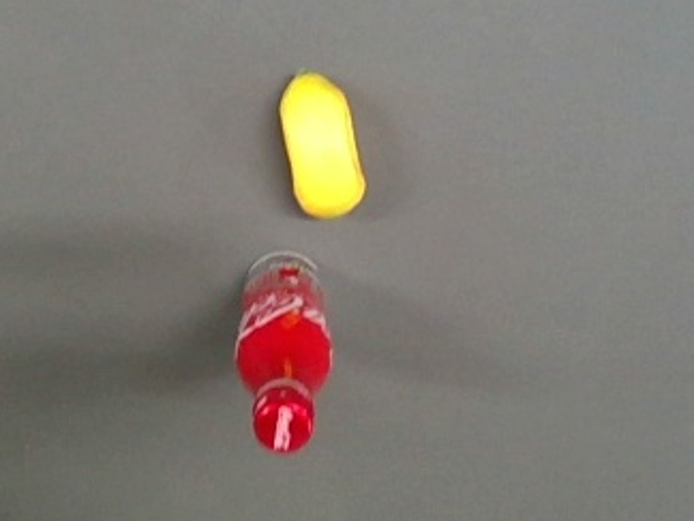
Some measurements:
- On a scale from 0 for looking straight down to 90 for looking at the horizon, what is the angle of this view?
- 18°
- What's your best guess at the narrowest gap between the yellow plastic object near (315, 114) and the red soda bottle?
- 1.3 inches
